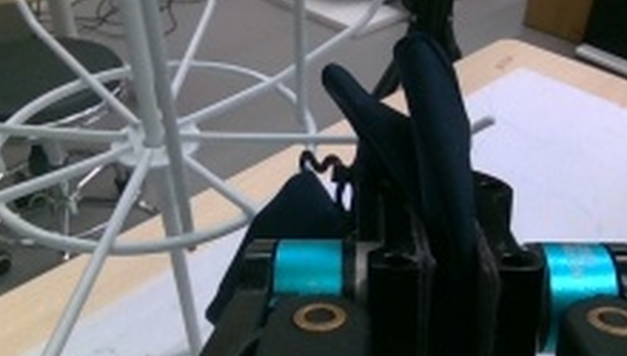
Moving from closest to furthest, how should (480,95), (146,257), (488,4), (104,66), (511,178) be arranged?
(146,257) < (511,178) < (480,95) < (104,66) < (488,4)

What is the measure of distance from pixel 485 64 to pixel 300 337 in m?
0.722

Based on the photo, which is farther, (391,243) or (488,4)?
(488,4)

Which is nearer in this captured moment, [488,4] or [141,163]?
[141,163]

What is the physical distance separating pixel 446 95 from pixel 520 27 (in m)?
2.475

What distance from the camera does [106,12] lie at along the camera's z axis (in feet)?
7.948

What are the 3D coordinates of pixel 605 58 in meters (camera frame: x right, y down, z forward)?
(1.022, -0.419, 2.084)

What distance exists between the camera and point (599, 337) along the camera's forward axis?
0.213 feet

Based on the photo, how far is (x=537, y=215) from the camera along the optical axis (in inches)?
19.22

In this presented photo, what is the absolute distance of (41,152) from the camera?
45.14 inches

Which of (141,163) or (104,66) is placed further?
(104,66)

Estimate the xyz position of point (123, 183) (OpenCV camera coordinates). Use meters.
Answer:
(-0.442, 0.014, 1.503)

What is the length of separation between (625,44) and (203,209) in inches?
78.22

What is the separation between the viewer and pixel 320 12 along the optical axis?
7.737ft

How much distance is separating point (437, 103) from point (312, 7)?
7.865 feet

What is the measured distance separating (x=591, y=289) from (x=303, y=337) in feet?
0.130

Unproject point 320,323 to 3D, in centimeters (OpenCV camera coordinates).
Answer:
(0.1, 1.7, 7.1)

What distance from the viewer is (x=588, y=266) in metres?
0.080

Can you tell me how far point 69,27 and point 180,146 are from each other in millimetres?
1867

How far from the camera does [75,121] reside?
107.0 cm

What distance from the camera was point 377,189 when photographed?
101mm

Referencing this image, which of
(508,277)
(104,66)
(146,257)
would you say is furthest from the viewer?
(104,66)

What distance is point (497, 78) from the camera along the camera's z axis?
715 millimetres
